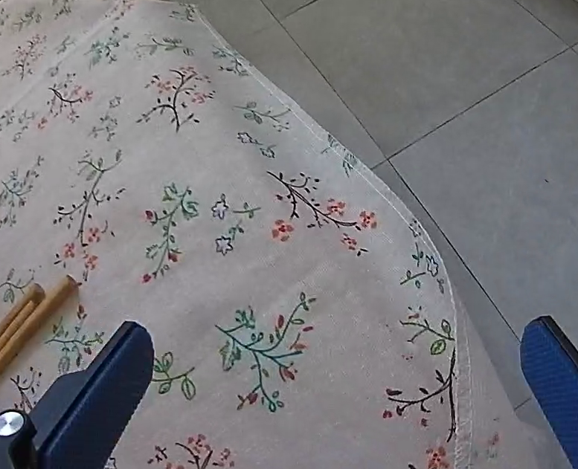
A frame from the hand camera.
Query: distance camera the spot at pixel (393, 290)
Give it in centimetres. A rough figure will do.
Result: I'd say 19 centimetres.
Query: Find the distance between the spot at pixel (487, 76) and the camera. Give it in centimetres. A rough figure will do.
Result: That's 50 centimetres.
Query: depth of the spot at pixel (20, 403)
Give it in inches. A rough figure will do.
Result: 9 inches or so.
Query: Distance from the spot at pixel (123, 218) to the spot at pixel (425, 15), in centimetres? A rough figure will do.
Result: Just about 51 centimetres.
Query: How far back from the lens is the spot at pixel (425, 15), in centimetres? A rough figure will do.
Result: Estimated at 56 centimetres.
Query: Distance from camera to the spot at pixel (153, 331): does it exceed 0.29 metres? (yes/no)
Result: No.
